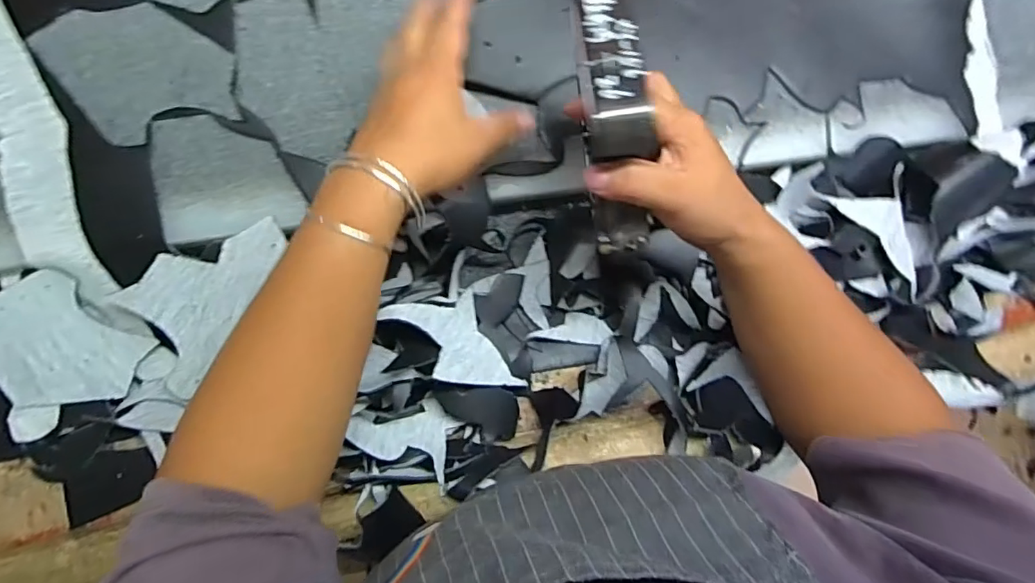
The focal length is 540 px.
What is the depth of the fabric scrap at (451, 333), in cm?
40.5
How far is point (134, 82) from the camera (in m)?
0.393
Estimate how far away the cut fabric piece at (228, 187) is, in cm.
40.3
